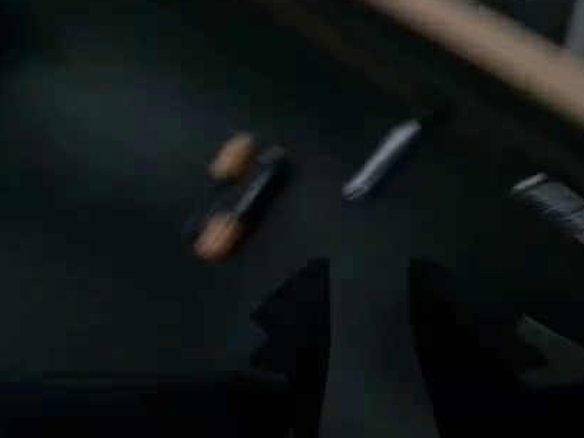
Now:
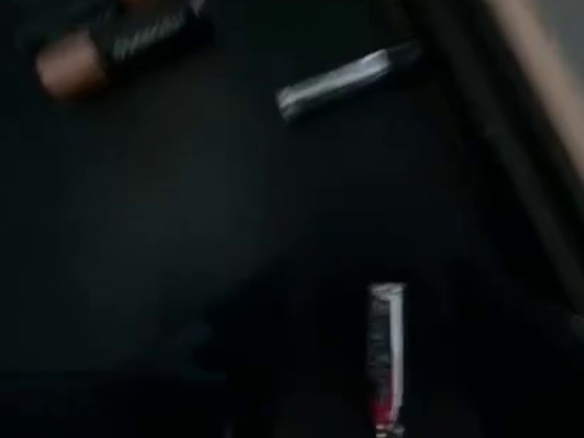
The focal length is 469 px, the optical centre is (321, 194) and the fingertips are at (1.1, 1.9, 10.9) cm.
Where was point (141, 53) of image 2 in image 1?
[255, 201]
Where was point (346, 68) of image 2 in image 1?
[383, 144]
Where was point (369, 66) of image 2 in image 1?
[399, 135]
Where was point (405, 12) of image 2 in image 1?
[406, 86]
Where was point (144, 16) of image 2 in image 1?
[247, 179]
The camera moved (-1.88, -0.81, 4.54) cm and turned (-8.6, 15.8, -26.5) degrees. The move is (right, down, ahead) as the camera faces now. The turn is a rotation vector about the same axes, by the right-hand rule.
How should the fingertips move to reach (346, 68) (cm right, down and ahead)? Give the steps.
Same point in image 1: (383, 144)
Lens distortion: small
With the camera's turn undone = (383, 144) rotated by (8.6, -15.8, 26.5) degrees = (290, 78)
Shift in x = 290 − 346 = -56 px
Pixels from centre = 290 − 321 = -31 px
Depth = (focal length × move right − pixels from centre × move ahead) ÷ shift = (469 × (-1.88) − (-31) × 4.54) ÷ (-56) = (-881.72 − (-140.74)) ÷ (-56) = -740.98 ÷ (-56) = 13.2 cm
Right of the camera = (x − centre x) × depth ÷ focal length = (346 − 321) × 13.2 ÷ 469 = 0.7 cm
Down from the camera = (y − centre y) × depth ÷ focal length = (68 − 194) × 13.2 ÷ 469 = -3.5 cm
Offset = (right, down, depth) − fingertips = (0.7, -3.5, 13.2) − (1.1, 1.9, 10.9) = (-0.4, -5.4, 2.3) cm
Between the fingers? no
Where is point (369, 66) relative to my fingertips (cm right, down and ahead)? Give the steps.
Same point in image 1: (399, 135)
Lens distortion: small
With the camera's turn undone = (399, 135) rotated by (8.6, -15.8, 26.5) degrees = (308, 77)
Shift in x = 308 − 369 = -61 px
Pixels from centre = 308 − 321 = -13 px
Depth = (focal length × move right − pixels from centre × move ahead) ÷ shift = (469 × (-1.88) − (-13) × 4.54) ÷ (-61) = (-881.72 − (-59.02)) ÷ (-61) = -822.7 ÷ (-61) = 13.5 cm
Right of the camera = (x − centre x) × depth ÷ focal length = (369 − 321) × 13.5 ÷ 469 = 1.4 cm
Down from the camera = (y − centre y) × depth ÷ focal length = (66 − 194) × 13.5 ÷ 469 = -3.7 cm
Offset = (right, down, depth) − fingertips = (1.4, -3.7, 13.5) − (1.1, 1.9, 10.9) = (0.3, -5.6, 2.6) cm
Between the fingers? no
